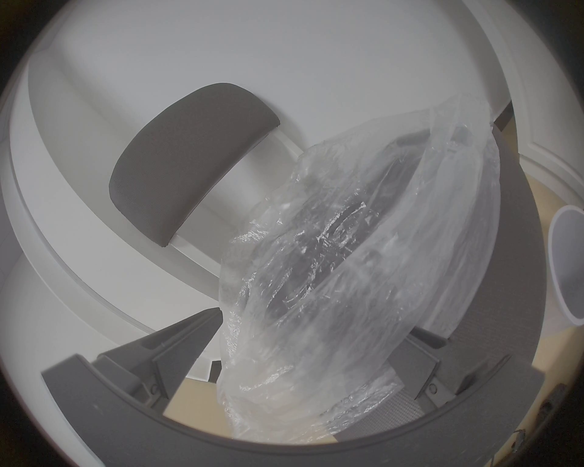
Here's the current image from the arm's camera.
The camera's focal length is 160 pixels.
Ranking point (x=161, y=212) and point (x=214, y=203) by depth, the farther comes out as point (x=214, y=203).
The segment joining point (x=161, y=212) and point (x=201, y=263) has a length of 4.8 in.
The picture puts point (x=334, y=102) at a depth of 13.4 in.
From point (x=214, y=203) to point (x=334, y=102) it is 18.6 in.
